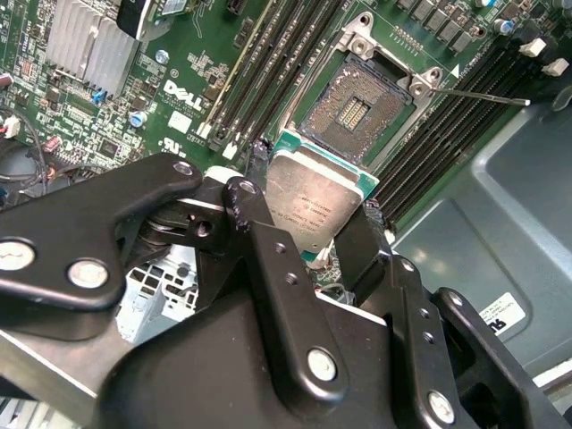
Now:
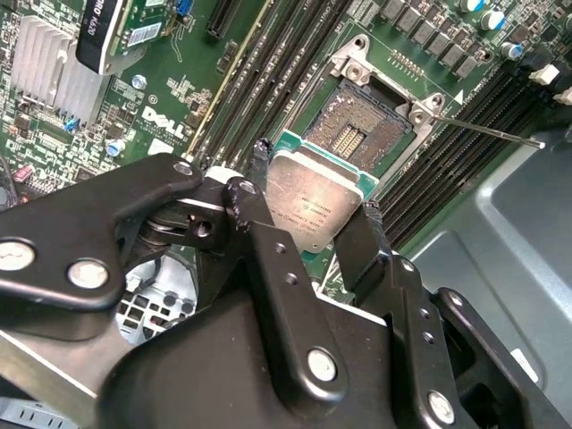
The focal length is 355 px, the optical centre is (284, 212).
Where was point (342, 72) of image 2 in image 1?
[349, 47]
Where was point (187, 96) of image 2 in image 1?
[205, 71]
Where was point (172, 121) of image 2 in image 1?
[191, 94]
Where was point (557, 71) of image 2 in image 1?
[544, 44]
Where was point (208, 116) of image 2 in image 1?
[226, 88]
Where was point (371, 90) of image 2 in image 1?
[374, 64]
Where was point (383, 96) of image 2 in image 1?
[386, 70]
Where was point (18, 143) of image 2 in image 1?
[47, 116]
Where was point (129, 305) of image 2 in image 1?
[145, 274]
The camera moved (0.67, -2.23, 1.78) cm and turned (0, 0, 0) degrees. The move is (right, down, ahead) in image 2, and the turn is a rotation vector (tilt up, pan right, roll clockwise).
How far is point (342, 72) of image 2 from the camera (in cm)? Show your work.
Match in image 1: (349, 47)
Lens distortion: small
Corrected for the turn = (349, 47) rotated by (0, 0, 0) degrees = (349, 47)
Disparity in y = 47 - 72 = -25 px
Pixels from centre = 47 - 212 = -165 px
Depth = (focal length * move down - pixels from centre * move ahead) / disparity = (355 * (-2.23) - (-165) * 1.78) / (-25) = (-791.65 - (-293.7)) / (-25) = -497.95 / (-25) = 19.9 cm
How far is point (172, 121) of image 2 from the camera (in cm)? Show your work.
Match in image 1: (191, 94)
Lens distortion: small
Corrected for the turn = (191, 94) rotated by (0, 0, 0) degrees = (191, 94)
Disparity in y = 94 - 121 = -27 px
Pixels from centre = 94 - 212 = -118 px
Depth = (focal length * move down - pixels from centre * move ahead) / disparity = (355 * (-2.23) - (-118) * 1.78) / (-27) = (-791.65 - (-210.04)) / (-27) = -581.61 / (-27) = 21.5 cm
